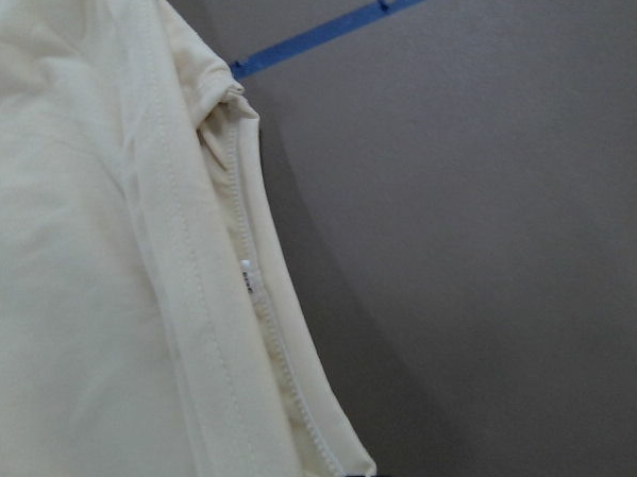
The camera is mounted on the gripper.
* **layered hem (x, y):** [303, 432]
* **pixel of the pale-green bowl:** Not in this picture.
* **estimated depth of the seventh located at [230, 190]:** Can't see any seventh.
